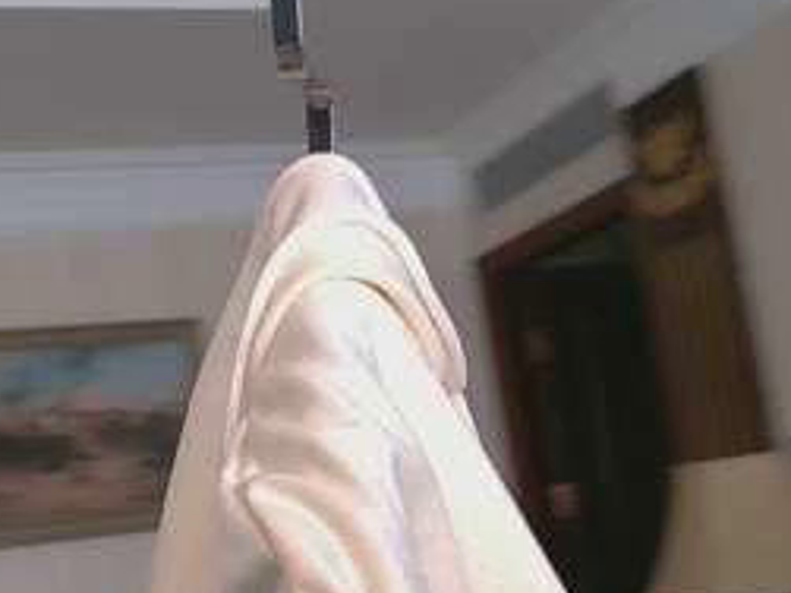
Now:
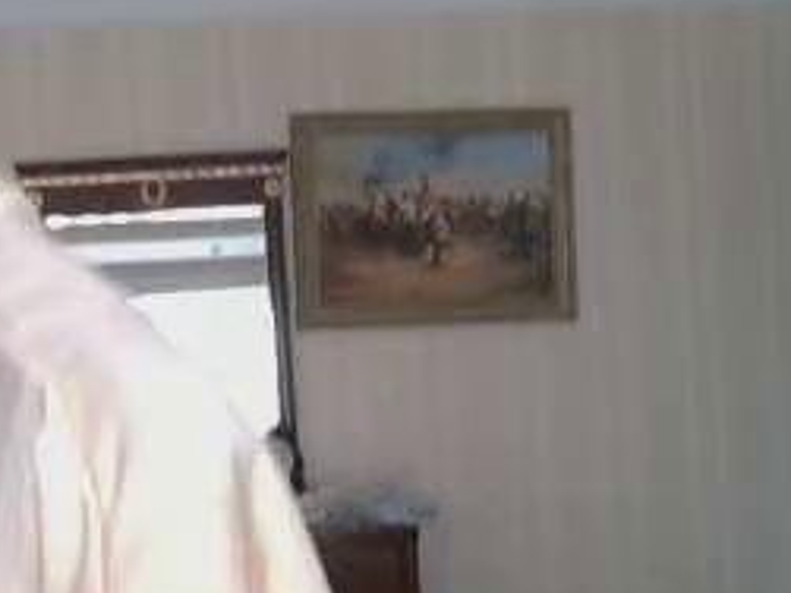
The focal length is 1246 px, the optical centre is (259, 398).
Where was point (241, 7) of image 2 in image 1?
out of view
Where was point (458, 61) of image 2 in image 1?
[90, 277]
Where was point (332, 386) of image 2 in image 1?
out of view
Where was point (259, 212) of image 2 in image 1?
out of view
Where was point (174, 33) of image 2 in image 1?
out of view
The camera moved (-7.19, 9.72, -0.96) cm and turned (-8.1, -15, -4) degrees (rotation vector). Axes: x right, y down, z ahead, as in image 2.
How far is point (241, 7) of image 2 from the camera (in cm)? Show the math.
Same point in image 1: out of view, so can't triangulate
Estimated depth ≈ 353.0 cm
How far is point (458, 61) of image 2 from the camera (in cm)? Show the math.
Same point in image 1: (90, 277)
Lens distortion: small
Corrected for the turn = (90, 277) rotated by (8.1, 15, 4) degrees = (434, 94)
Parallax in y = 94 − 61 = 33 px
Pixels from centre = 94 − 398 = -304 px
Depth = (focal length × move down − pixels from centre × move ahead) ÷ parallax = (1246 × 9.72 − (-304) × (-0.96)) ÷ 33 = (12111.12 − 291.84) ÷ 33 = 11819.28 ÷ 33 = 358.2 cm
